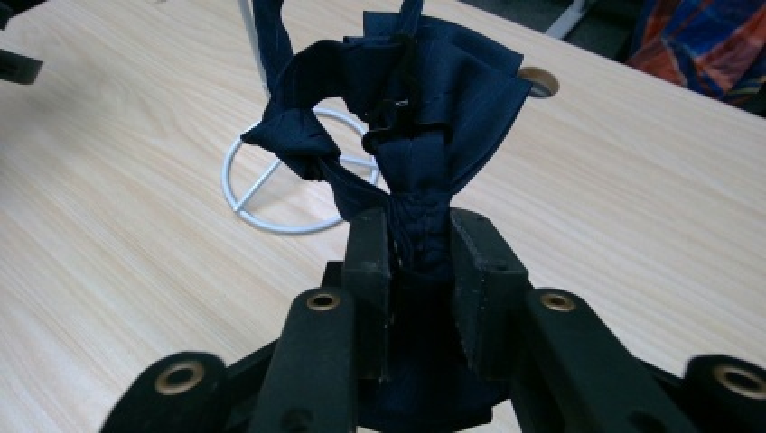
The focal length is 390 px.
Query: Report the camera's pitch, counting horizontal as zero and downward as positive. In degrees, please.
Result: about 59°
